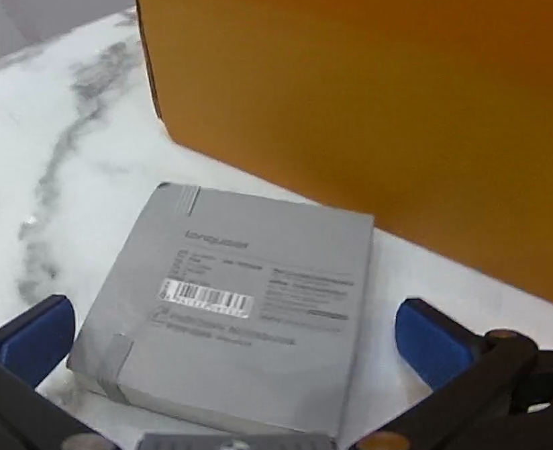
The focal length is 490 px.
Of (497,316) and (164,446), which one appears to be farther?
(497,316)

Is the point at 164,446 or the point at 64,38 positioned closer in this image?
the point at 164,446

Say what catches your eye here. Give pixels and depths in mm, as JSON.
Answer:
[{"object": "orange container", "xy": [446, 79], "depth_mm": 134}, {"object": "flat grey box", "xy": [239, 314], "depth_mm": 148}]

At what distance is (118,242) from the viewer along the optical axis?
18.8 cm

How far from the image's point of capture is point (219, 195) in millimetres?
180

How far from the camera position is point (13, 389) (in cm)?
6.9

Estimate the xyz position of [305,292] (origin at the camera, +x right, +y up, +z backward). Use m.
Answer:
(0.009, -0.020, -0.153)

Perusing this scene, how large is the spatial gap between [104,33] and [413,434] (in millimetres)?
331

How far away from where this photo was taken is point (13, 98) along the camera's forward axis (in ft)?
0.868

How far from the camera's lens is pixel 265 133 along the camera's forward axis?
0.190 meters

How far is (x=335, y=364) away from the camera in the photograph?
0.137 metres

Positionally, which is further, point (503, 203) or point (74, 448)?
point (503, 203)

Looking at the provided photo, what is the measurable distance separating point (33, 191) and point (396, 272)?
158 mm

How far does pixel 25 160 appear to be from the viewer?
0.731 feet

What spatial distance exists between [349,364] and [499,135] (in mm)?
78

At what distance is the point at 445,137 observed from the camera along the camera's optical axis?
0.147 meters

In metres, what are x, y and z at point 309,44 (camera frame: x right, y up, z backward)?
(0.011, 0.056, -0.152)
